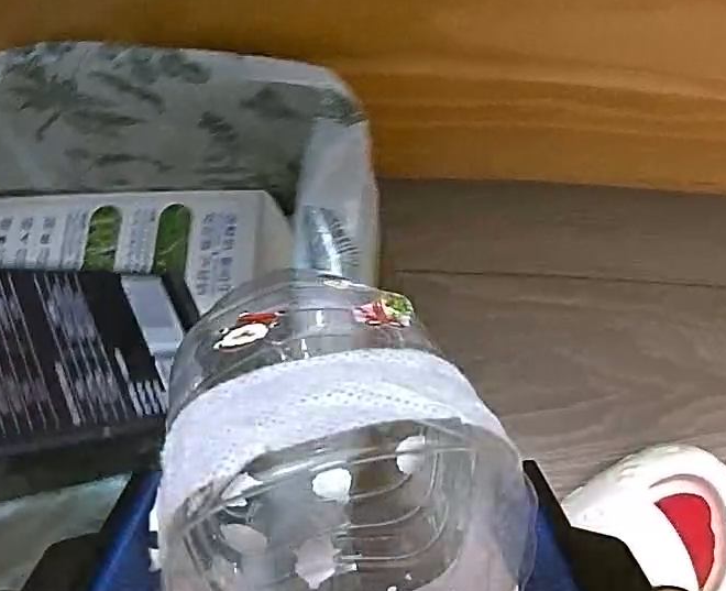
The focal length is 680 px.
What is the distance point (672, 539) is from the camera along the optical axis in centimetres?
35.2

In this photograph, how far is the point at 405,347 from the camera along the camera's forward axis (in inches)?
5.01

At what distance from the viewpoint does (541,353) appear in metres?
0.427

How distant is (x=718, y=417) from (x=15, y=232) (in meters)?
0.461

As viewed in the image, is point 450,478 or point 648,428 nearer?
point 450,478

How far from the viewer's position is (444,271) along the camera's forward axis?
43.7 centimetres

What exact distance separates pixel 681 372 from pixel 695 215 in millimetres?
116

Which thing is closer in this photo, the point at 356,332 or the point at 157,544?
the point at 157,544

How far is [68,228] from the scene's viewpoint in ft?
1.126

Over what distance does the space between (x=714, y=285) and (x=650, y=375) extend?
8.5 cm

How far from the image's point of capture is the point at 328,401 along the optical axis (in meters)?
0.113

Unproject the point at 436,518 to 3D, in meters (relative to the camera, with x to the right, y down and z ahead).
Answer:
(0.013, 0.040, 0.115)

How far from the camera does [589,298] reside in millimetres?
436

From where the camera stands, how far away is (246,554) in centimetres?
11.2

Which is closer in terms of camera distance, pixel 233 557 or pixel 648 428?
pixel 233 557

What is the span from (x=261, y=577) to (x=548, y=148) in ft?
0.983

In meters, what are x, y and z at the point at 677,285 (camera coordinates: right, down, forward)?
(0.220, -0.007, 0.439)
